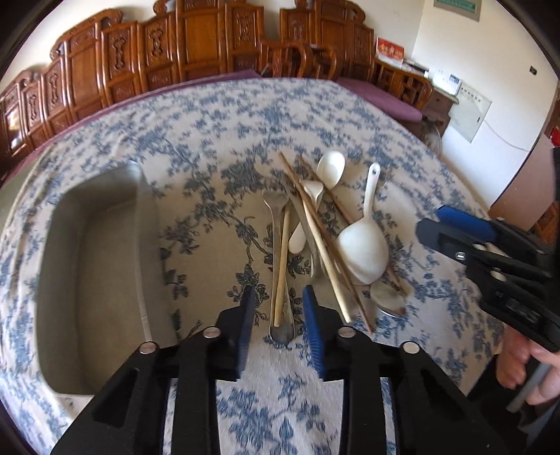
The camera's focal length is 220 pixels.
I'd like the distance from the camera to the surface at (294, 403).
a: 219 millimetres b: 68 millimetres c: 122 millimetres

c

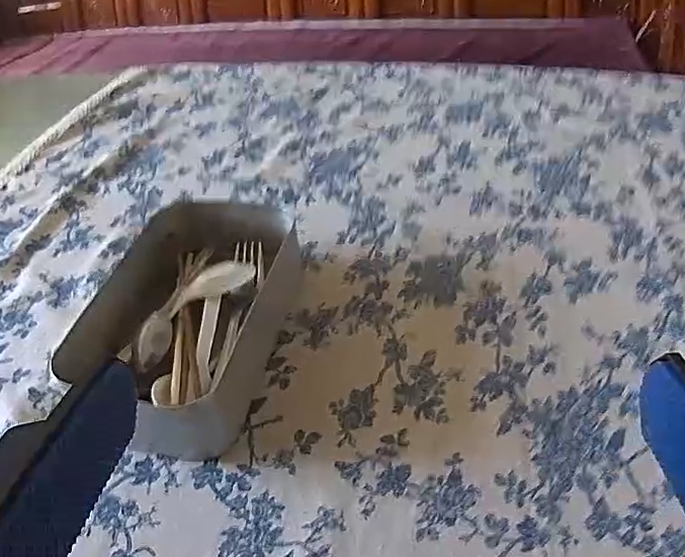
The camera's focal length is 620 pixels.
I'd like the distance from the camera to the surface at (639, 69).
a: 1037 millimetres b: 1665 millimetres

a

